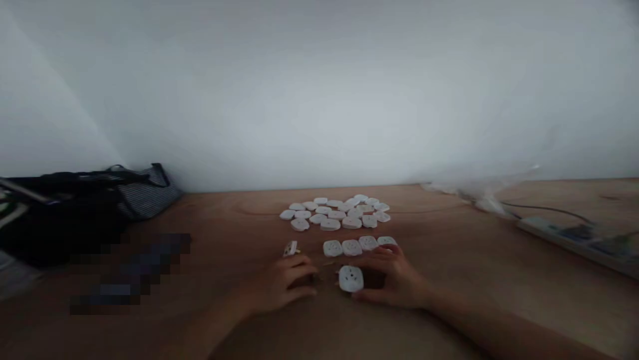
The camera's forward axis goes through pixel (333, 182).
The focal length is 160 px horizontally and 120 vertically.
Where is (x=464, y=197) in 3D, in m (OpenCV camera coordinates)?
(0.459, 0.068, 0.568)

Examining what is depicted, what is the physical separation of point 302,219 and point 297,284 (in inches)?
7.70

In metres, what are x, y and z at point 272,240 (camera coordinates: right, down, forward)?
(-0.142, 0.180, 0.378)

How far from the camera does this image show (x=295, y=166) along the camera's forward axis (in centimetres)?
67.0

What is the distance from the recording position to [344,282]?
263 mm

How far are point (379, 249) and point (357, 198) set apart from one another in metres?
0.28

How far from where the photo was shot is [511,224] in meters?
0.41

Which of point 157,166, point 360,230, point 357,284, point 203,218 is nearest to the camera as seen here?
point 357,284

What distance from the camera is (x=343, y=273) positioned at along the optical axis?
277 millimetres

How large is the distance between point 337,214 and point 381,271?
230 mm

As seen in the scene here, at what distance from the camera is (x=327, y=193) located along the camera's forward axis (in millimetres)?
602

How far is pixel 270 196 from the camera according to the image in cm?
59.1

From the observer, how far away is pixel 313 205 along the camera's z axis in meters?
0.52

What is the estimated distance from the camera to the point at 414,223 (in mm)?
425

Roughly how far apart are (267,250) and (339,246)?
154mm

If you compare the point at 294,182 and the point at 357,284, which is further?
the point at 294,182

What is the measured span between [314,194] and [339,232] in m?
0.24

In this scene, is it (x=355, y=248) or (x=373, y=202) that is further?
(x=373, y=202)

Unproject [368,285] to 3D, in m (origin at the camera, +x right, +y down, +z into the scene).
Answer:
(0.056, 0.215, 0.257)

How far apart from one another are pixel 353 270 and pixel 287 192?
0.43 meters

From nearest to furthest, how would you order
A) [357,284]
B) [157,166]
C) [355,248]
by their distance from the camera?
[357,284]
[355,248]
[157,166]

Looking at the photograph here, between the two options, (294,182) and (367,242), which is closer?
(367,242)

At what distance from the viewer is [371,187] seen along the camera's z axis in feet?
2.17
